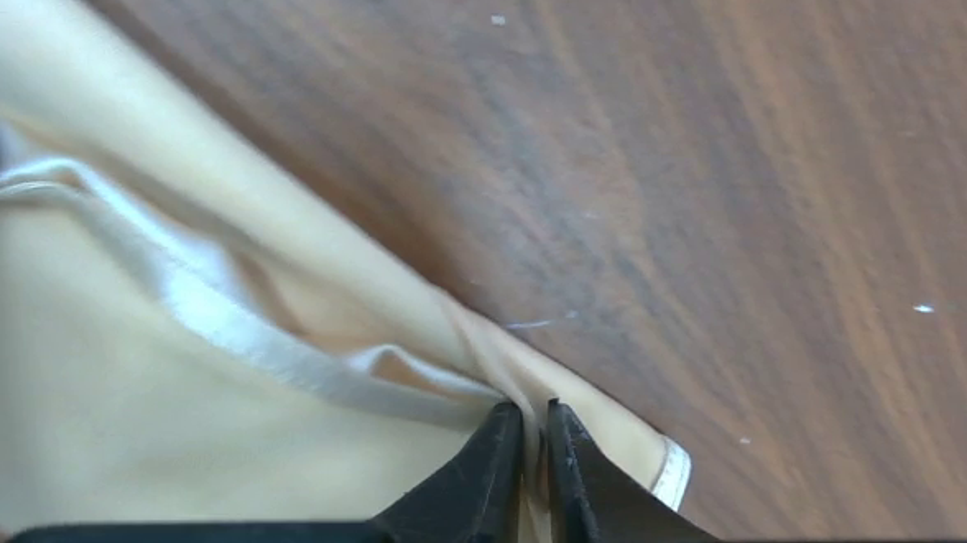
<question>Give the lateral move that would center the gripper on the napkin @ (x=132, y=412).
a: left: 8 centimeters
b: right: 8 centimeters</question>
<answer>a: left: 8 centimeters</answer>
